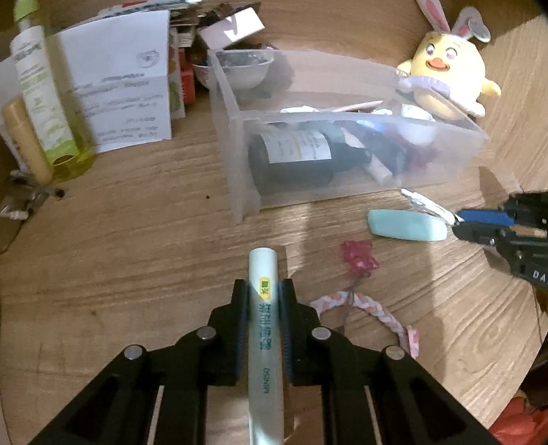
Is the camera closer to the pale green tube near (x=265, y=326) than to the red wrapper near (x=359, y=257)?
yes

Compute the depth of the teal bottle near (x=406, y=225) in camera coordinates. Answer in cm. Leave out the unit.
15.8

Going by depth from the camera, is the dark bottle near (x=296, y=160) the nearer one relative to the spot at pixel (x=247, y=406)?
no

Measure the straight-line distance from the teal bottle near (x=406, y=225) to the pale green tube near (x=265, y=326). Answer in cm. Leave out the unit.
12.4

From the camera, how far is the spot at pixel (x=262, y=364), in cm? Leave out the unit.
9.4

